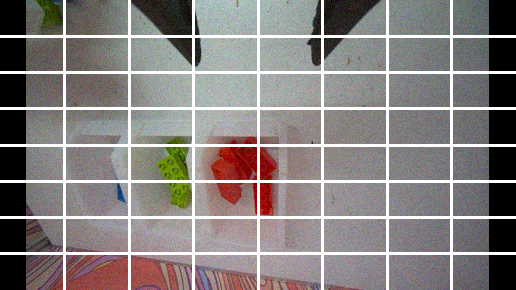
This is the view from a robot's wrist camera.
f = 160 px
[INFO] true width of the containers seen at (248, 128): 180 mm
